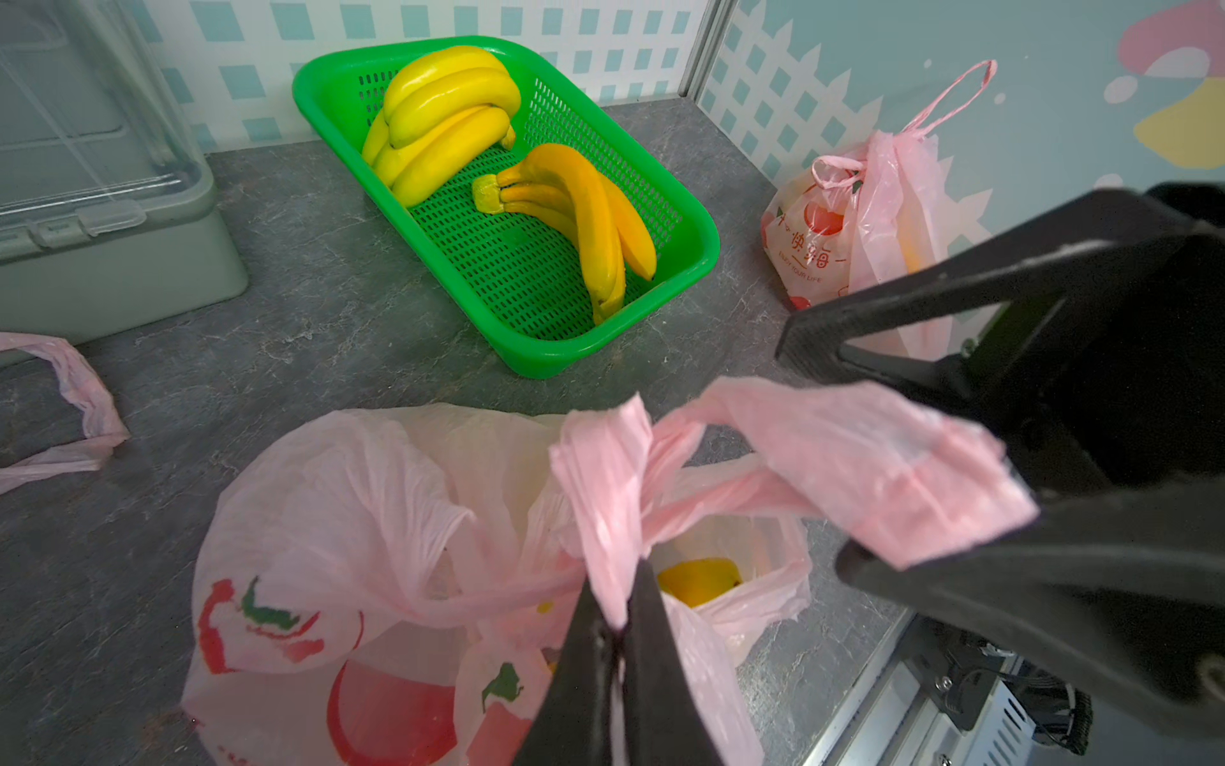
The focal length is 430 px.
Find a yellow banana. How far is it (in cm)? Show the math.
Pixel: (478, 86)
Opposite edges: (388, 121), (516, 85)
Apparent size = √((516 − 388)² + (121 − 85)²) = 133 px
True size ≈ 13.6 cm
Depth = focal length × true size / apparent size = 430 × 13.6 / 133 = 44.0 cm
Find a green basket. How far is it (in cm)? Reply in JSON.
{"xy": [504, 264], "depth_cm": 45.6}
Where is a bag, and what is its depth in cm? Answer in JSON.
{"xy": [848, 221], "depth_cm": 46.0}
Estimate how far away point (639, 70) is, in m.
0.73
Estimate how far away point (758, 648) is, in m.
0.34
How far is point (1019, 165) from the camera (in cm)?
50.3
